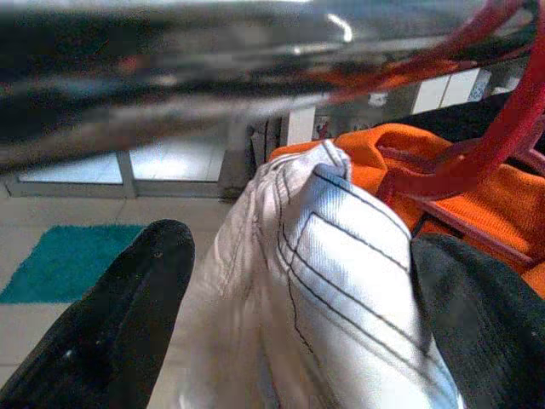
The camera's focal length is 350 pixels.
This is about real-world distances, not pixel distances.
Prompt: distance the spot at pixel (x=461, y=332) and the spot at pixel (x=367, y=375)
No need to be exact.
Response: 3 cm.

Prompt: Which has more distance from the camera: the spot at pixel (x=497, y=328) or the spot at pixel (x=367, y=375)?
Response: The spot at pixel (x=367, y=375).

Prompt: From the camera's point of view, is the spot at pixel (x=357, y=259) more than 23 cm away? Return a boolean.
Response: False

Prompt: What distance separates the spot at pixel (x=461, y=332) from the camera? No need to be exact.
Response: 7 cm.

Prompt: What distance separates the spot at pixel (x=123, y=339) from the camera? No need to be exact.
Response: 6 cm.

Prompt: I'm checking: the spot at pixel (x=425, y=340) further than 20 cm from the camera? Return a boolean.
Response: False

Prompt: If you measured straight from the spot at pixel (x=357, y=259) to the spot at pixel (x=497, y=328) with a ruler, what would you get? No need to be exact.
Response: 4 cm.

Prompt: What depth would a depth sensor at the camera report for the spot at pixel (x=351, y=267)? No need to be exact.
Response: 10 cm.

